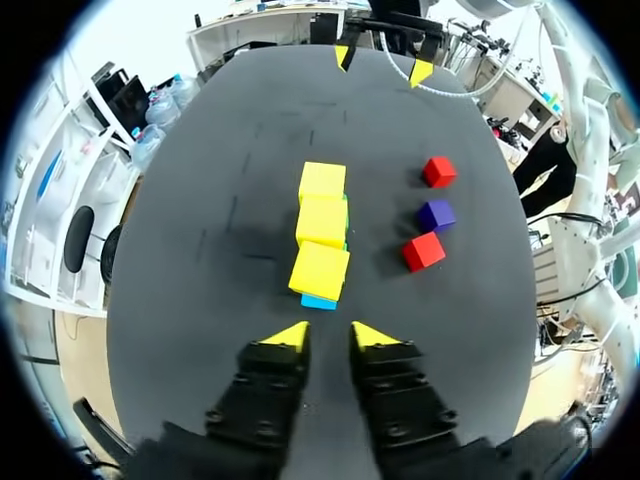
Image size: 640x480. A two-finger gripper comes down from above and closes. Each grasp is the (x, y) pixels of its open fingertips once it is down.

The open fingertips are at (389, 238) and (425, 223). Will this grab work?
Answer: No

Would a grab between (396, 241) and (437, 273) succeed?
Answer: Yes

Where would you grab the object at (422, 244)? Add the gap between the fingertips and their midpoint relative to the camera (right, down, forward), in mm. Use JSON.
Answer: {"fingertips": [[404, 224], [436, 284]], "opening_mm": 76, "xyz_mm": [101, 10, 216]}

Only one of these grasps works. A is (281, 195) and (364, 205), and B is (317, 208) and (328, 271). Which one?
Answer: A

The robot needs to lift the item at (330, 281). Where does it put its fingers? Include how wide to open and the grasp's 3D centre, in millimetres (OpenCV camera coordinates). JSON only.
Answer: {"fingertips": [[288, 237], [356, 239]], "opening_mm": 53, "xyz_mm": [-6, -5, 162]}

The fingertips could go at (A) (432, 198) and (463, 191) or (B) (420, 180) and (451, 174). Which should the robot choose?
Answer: B

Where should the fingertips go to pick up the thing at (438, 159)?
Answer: [[411, 174], [457, 178]]

